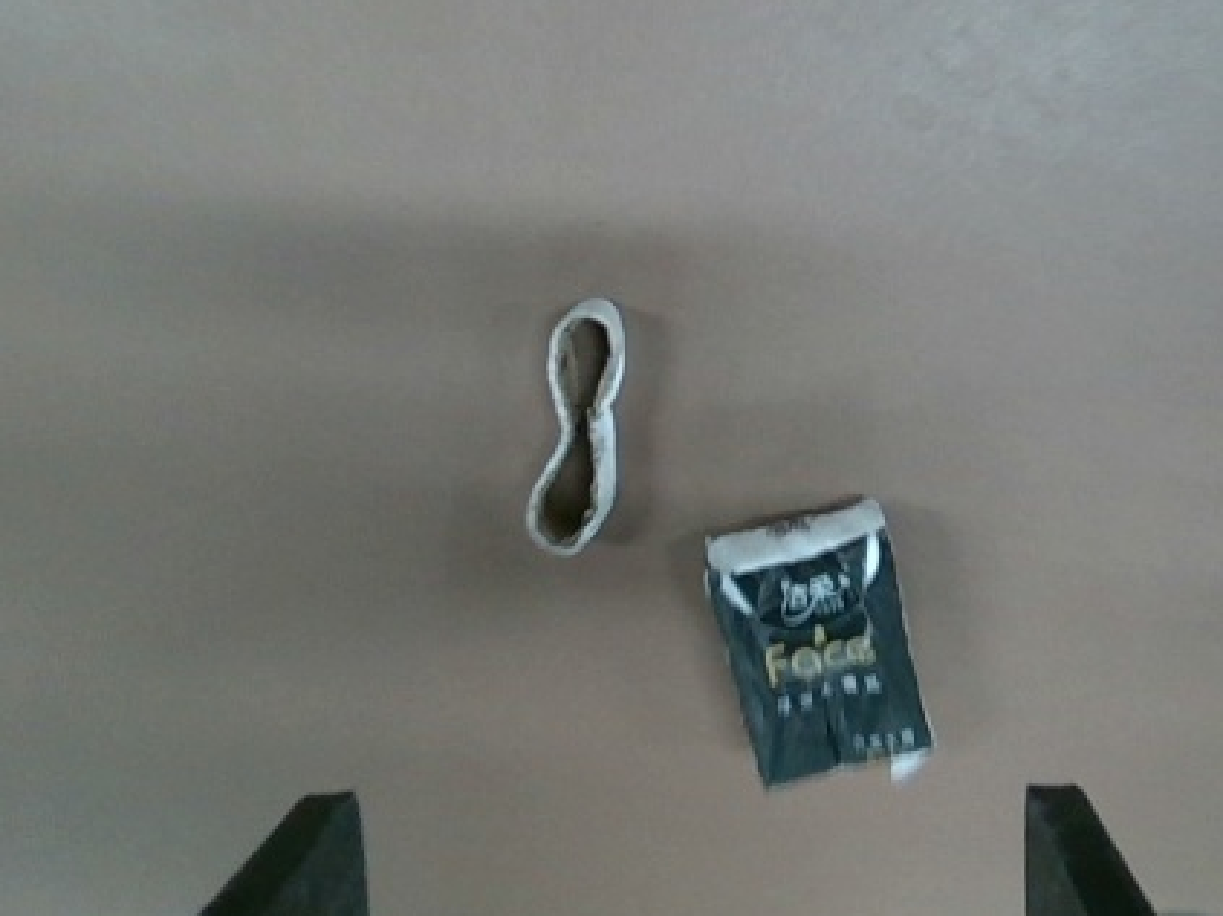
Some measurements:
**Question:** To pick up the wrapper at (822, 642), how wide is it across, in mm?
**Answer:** Around 49 mm

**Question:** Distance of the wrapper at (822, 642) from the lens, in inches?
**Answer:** Around 12.0 in

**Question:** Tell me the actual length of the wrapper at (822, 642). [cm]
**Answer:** Around 7.4 cm

